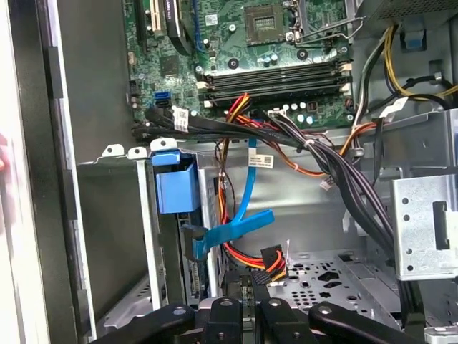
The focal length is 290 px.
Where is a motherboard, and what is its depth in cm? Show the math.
Location: (199, 53)
Opposite edges: (128, 64), (350, 64)
Span in the image = 350 - 128 = 222 px
True span ≈ 24.0 cm
Distance from the camera = focal length * true span / span in the image = 290 * 24.0 / 222 = 31.4 cm
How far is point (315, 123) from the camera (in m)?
0.306
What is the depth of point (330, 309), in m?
0.108
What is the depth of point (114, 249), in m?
0.251
